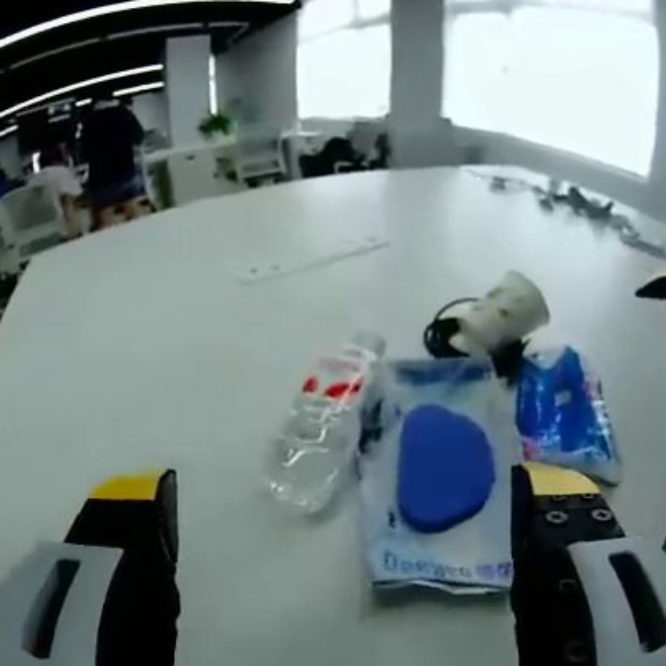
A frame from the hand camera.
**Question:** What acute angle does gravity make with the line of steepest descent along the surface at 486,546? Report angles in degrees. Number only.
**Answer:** 87

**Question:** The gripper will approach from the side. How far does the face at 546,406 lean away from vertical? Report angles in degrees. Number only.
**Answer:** 81

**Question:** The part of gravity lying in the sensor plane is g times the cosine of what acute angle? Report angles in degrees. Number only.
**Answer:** 36

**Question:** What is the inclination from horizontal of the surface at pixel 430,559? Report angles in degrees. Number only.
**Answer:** 35

